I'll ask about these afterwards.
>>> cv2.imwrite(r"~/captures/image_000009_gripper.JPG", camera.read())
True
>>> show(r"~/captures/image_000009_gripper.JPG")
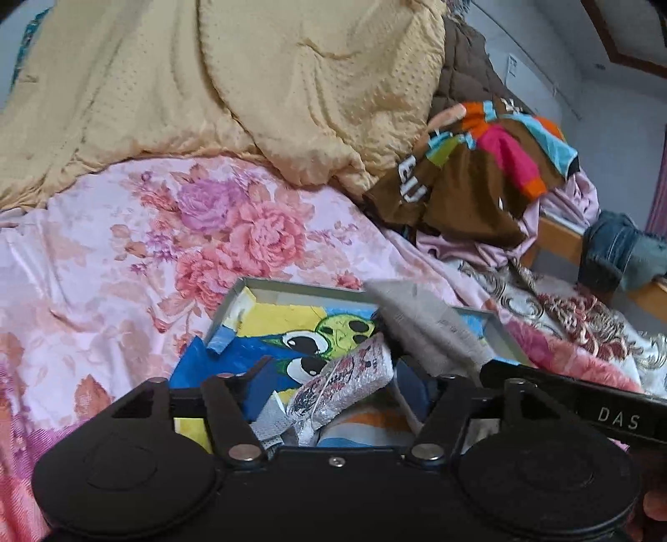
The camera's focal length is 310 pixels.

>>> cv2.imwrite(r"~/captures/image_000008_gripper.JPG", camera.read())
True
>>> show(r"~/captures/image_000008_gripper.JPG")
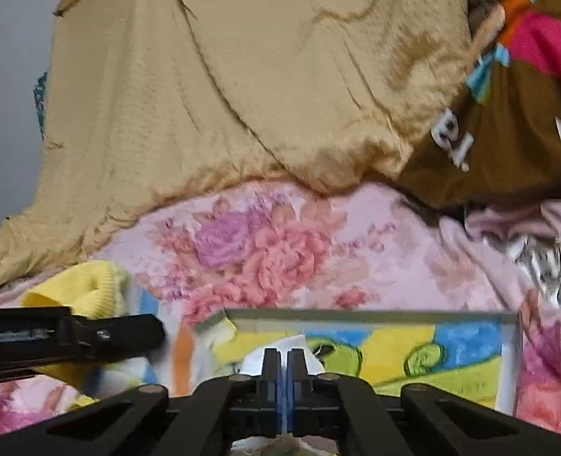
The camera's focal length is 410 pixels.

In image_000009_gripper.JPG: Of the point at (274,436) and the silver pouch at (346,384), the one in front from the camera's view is the point at (274,436).
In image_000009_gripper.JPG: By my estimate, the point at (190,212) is 46.0 centimeters from the camera.
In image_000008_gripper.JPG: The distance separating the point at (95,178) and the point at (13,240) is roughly 26.4 centimeters.
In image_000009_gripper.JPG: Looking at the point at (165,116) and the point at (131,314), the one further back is the point at (165,116).
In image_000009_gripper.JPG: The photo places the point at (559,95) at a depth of 165.4 centimeters.
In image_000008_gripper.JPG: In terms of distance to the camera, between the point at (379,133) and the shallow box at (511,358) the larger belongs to the point at (379,133).
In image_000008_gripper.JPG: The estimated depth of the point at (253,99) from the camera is 87.8 centimeters.
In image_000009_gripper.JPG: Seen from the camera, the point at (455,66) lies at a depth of 62.7 centimeters.
